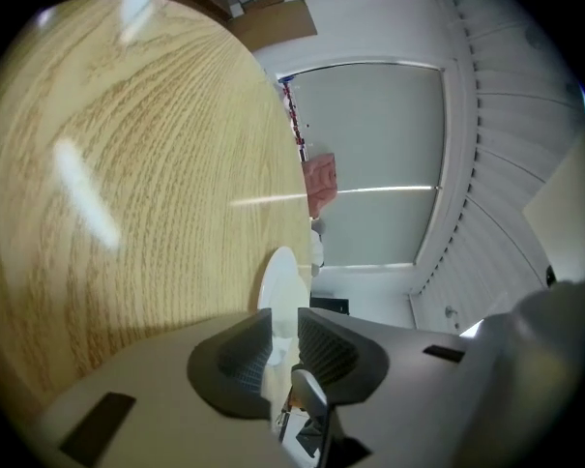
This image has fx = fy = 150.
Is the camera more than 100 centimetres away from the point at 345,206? yes
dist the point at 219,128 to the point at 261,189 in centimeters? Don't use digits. eight centimetres
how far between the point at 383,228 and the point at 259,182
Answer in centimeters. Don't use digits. two hundred sixty-six centimetres
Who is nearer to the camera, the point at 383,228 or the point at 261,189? the point at 261,189
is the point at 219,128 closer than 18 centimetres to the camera yes
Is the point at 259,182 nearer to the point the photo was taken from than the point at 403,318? yes
